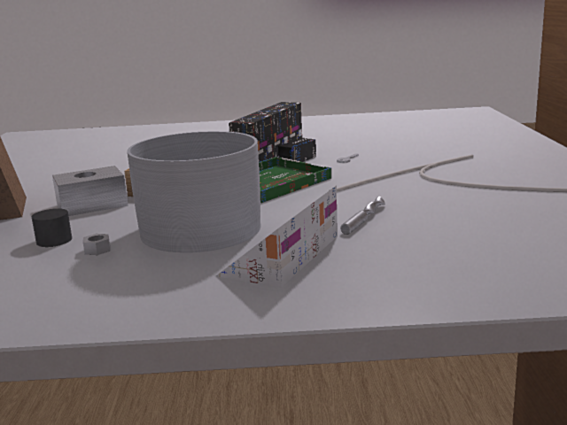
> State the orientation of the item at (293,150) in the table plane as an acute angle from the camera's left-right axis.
51°
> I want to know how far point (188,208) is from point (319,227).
5.2 inches
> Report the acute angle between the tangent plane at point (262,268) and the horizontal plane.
90°
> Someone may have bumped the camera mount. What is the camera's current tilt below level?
19°
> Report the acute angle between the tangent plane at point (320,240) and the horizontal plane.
90°
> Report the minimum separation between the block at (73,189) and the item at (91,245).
4.7 inches
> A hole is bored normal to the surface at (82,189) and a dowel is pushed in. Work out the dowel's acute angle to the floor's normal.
90°
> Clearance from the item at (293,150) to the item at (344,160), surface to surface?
1.7 inches
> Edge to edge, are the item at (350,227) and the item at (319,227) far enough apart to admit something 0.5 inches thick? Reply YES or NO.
NO
